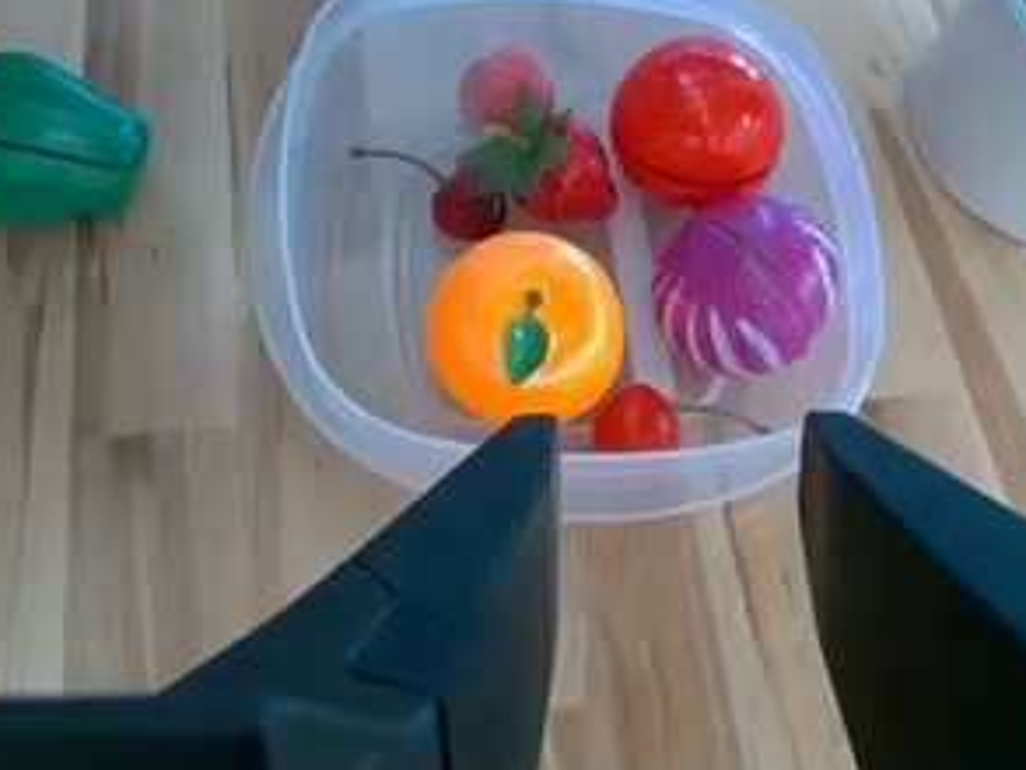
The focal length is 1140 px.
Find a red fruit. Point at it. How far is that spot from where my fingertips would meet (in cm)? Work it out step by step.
Where the fingertips would meet: pixel (694, 465), depth ≈ 10.9 cm
Red fruit: pixel (509, 71), depth ≈ 36.9 cm
Forward = object depth − fingertip depth = 36.9 − 10.9 = 26.0 cm
Right of the fingertips ≈ -3.5 cm
Down from the fingertips ≈ -8.3 cm
Straight-line distance = √(forward² + right² + down²) = √(26.0² + (-3.5)² + (-8.3)²) = 27.5 cm
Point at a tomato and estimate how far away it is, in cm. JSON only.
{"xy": [632, 425], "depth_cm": 30.5}
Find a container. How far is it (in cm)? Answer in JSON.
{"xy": [344, 246], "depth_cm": 35.0}
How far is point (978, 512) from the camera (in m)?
0.08
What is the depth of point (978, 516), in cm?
8.1
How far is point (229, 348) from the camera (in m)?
0.33
